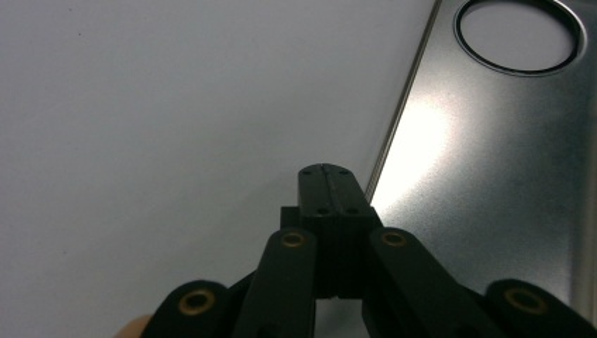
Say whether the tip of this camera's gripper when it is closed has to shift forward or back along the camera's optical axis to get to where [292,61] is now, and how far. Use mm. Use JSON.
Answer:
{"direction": "forward", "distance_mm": 35}

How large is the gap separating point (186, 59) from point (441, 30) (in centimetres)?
13.0

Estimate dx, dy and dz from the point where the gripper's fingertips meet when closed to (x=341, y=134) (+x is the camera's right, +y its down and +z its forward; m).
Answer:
(0.008, -0.022, 0.014)

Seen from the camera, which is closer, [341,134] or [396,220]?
[396,220]

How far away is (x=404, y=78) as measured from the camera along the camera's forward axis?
140mm

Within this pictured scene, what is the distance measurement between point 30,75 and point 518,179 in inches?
8.90

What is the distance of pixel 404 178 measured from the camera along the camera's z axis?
117mm

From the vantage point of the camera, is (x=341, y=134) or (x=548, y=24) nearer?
(x=341, y=134)

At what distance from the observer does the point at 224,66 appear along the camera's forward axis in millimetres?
148

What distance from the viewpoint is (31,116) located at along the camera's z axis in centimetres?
13.9

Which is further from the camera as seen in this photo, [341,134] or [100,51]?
[100,51]

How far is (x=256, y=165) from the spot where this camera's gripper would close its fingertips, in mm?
29

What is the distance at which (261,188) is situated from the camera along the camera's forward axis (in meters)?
0.12

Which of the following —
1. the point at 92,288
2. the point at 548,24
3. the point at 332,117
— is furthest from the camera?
the point at 548,24

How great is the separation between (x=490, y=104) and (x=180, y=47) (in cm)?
15.0

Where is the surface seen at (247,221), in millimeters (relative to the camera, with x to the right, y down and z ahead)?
(-19, 19, 111)

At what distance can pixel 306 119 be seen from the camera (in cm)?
13.2

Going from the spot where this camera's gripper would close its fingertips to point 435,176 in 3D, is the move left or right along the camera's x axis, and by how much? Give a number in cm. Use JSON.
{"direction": "right", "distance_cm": 4.3}

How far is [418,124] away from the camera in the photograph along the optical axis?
12.8 cm

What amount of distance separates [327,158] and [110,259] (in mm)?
87

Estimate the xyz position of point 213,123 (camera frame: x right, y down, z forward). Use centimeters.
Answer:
(-3.7, -2.0, 13.3)

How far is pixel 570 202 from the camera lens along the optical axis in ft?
0.36

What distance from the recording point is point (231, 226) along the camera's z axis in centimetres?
11.1

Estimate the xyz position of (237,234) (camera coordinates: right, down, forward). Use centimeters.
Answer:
(-2.2, 2.3, 10.9)

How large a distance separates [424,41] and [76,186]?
0.556ft

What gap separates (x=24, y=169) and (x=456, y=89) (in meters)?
0.19

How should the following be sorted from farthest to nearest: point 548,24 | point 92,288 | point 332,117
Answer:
point 548,24, point 332,117, point 92,288
